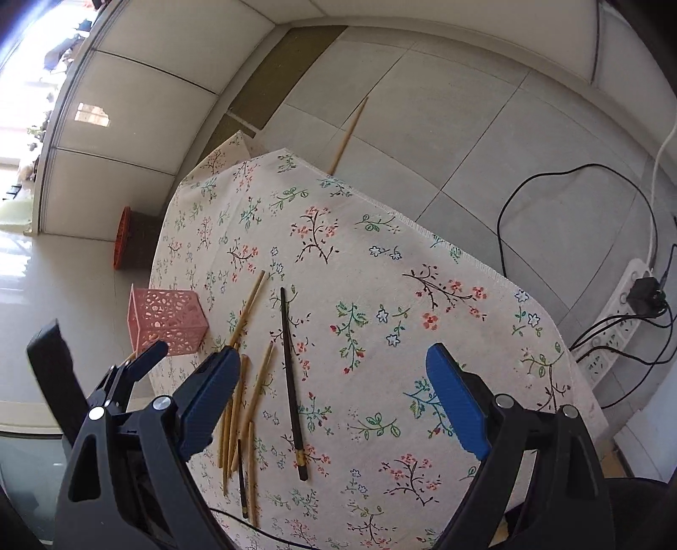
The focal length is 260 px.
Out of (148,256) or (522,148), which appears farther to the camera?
(148,256)

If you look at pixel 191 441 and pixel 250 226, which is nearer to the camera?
pixel 191 441

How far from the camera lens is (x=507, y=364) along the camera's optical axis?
12.7 centimetres

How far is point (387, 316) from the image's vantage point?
0.583 feet

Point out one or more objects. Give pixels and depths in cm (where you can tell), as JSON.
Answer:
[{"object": "basket", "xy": [167, 321], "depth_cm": 27.9}, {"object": "black chopstick", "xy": [292, 389], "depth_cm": 22.5}, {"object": "power strip", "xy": [626, 305]}]

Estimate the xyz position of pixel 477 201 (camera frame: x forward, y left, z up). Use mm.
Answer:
(375, -239, 131)

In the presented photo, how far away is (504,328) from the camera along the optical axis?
0.142m

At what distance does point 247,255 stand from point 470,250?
33.6cm

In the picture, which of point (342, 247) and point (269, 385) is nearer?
point (342, 247)

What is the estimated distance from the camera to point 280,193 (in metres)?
0.252

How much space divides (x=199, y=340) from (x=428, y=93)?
0.626 m

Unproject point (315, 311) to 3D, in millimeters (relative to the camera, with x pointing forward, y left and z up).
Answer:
(216, 16, -26)

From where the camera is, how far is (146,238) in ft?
2.664

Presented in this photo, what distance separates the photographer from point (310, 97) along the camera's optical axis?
61.6 cm

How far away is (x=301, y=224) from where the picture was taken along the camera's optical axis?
23.1 centimetres

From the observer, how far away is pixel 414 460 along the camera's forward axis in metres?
0.154

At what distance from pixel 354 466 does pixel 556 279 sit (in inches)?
15.04
